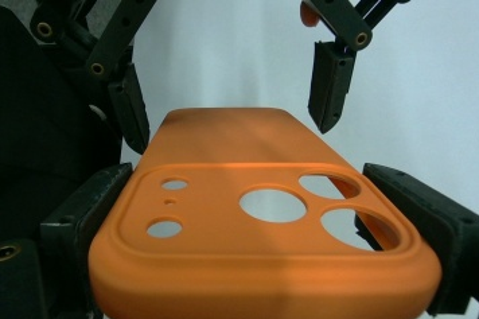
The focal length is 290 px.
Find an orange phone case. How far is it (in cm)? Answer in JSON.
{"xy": [236, 267], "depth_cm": 5.5}
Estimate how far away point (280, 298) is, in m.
0.05
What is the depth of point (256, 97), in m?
0.25
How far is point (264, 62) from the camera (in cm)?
26.5
